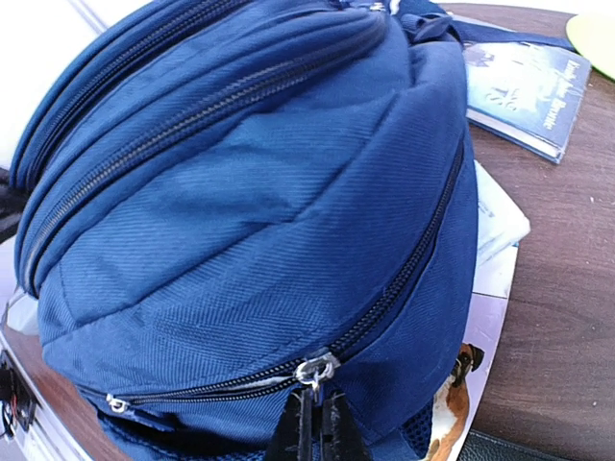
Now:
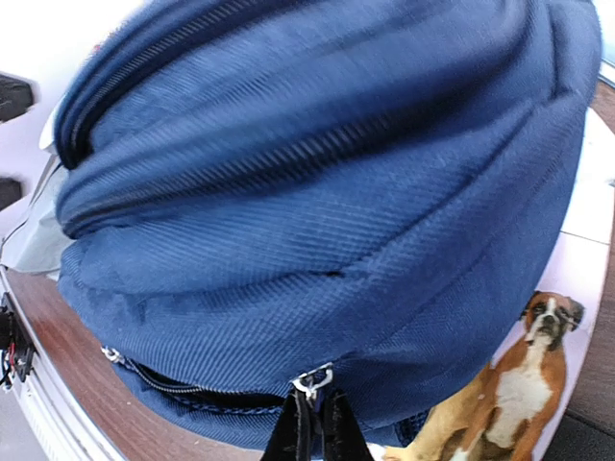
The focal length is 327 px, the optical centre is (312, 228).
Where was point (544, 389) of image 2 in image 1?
[450, 416]
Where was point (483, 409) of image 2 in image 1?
hidden
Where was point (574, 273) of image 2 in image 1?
[475, 325]
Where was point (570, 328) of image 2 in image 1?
[471, 369]
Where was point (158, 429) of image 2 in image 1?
out of view
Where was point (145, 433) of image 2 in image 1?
out of view
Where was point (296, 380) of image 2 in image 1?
moved
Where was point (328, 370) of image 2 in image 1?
moved
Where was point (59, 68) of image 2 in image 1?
hidden
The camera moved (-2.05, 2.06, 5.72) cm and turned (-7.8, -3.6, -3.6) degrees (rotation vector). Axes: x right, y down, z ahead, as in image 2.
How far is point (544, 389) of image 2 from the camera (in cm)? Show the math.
In image 1: (450, 416)
Lens distortion: too large to triangulate
Depth by eye ≈ 10.9 cm
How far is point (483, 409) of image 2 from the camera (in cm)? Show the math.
In image 1: hidden, so can't triangulate
Depth by eye ≈ 12.0 cm
